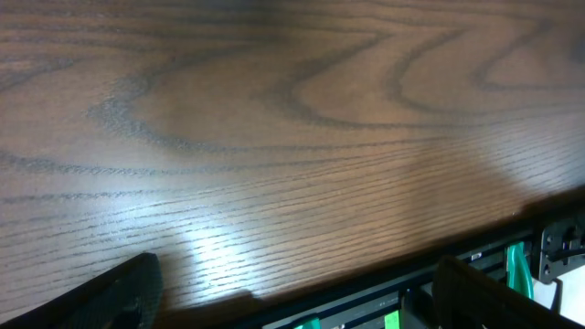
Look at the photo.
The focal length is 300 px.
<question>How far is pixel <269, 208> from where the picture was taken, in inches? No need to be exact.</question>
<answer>9 inches.</answer>
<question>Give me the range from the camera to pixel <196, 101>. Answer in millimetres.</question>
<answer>201 millimetres.</answer>
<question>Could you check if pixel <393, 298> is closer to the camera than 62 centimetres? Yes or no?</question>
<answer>Yes.</answer>
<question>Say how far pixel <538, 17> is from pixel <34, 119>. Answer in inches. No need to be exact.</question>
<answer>17 inches.</answer>
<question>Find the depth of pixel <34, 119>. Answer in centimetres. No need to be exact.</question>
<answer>17 centimetres.</answer>
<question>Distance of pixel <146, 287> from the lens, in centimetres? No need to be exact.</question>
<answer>9 centimetres.</answer>
